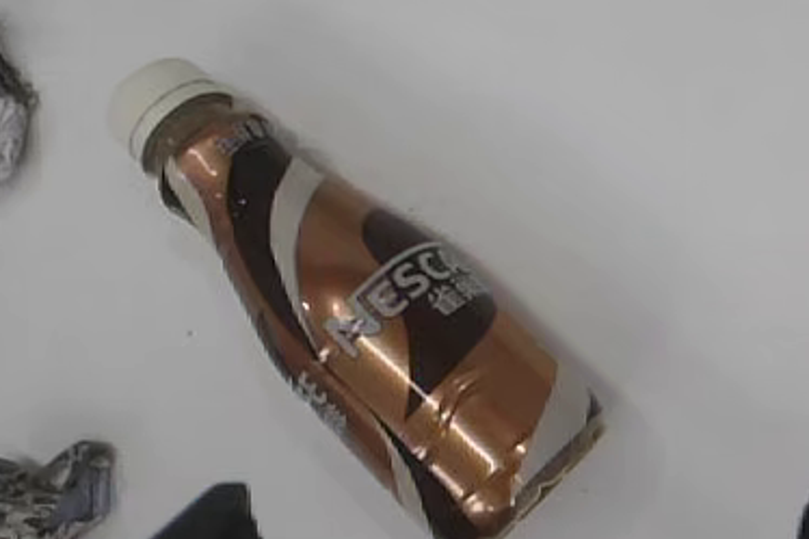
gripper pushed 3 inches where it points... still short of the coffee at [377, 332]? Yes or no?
Yes.
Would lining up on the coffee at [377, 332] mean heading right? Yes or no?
No.
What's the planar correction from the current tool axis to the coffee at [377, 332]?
Left 1.3 inches / down 1.9 inches.
